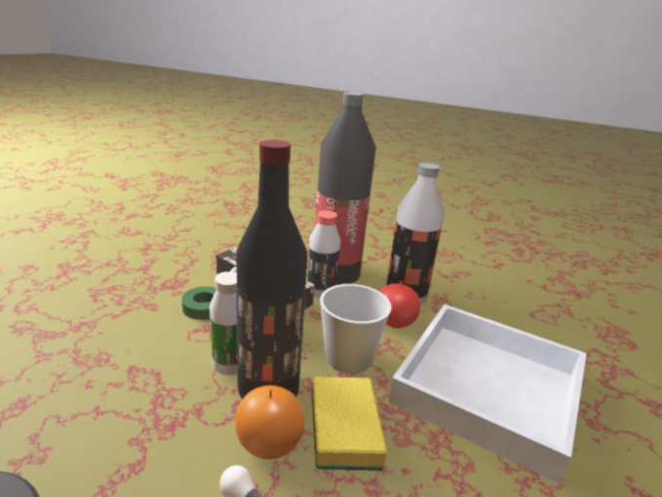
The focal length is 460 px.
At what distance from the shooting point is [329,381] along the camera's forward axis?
543mm

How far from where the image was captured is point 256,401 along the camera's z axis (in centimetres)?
45.4

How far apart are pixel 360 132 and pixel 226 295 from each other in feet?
1.082

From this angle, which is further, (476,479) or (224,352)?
(224,352)

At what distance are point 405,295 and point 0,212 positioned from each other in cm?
88.5

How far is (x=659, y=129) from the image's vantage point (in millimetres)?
2395

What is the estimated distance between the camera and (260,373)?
19.96 inches

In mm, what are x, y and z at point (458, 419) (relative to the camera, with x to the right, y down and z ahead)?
(139, 188, 518)

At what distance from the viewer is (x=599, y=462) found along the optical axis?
0.514 meters

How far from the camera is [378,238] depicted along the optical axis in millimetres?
990

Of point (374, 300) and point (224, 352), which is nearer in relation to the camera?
point (224, 352)

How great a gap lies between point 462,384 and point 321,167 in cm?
37.6

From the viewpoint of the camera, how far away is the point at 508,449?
19.66 inches

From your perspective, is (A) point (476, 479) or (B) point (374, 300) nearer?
(A) point (476, 479)

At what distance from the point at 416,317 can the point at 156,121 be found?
1592 mm

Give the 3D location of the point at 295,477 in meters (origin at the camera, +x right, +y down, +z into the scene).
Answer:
(-0.036, 0.227, 0.456)

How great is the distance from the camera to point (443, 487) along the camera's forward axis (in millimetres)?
465
